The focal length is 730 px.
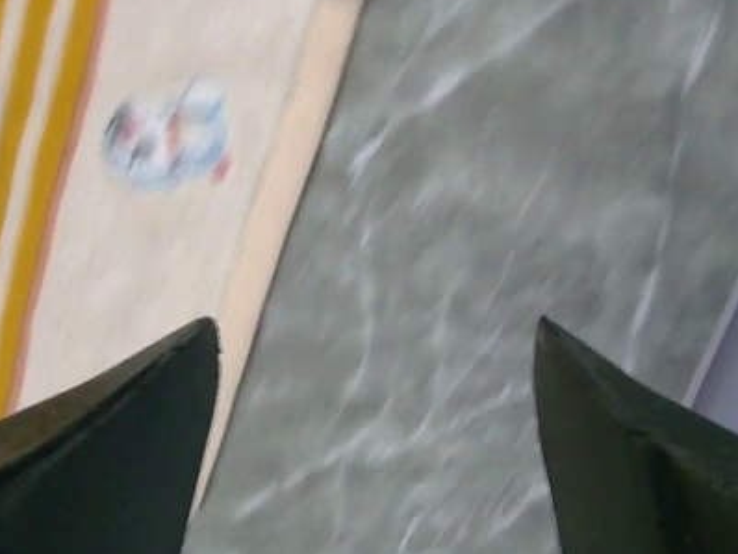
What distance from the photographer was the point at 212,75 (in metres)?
0.284

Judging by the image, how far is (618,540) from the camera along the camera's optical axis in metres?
0.090

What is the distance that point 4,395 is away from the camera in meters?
0.328

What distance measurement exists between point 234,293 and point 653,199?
18.5cm

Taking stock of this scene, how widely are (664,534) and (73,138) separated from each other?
275mm

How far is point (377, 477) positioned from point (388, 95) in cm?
17.8

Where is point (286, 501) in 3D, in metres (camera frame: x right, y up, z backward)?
(-0.039, -0.106, -0.352)

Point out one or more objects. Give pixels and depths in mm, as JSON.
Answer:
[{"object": "towel", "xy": [13, 84], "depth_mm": 283}]

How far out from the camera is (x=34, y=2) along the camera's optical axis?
0.273 metres

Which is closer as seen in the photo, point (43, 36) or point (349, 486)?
point (43, 36)

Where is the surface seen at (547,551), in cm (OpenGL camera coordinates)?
(9.1, -13.9, -36.9)

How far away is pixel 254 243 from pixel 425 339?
0.086 m

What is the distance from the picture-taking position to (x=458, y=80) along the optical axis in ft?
0.947

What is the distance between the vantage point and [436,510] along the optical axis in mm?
358

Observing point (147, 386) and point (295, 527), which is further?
point (295, 527)

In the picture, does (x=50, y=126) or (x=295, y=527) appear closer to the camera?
(x=50, y=126)

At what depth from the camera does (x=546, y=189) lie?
30.5 cm

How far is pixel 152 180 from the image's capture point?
298 millimetres
